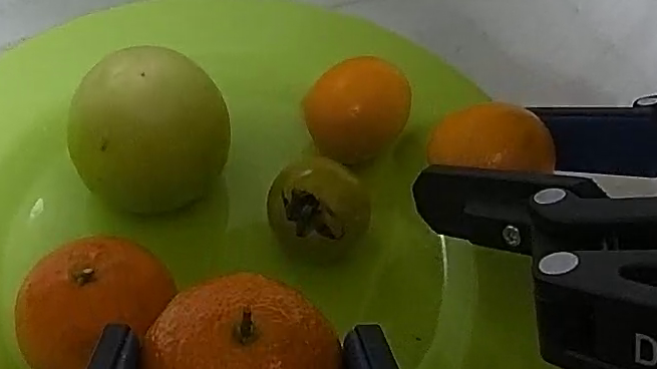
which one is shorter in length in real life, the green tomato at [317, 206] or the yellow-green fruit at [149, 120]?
the green tomato
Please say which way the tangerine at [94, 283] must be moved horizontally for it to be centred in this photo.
right
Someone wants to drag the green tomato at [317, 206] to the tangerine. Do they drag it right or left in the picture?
left
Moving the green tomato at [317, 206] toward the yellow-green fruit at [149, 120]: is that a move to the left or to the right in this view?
left
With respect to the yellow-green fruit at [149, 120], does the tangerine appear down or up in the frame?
down
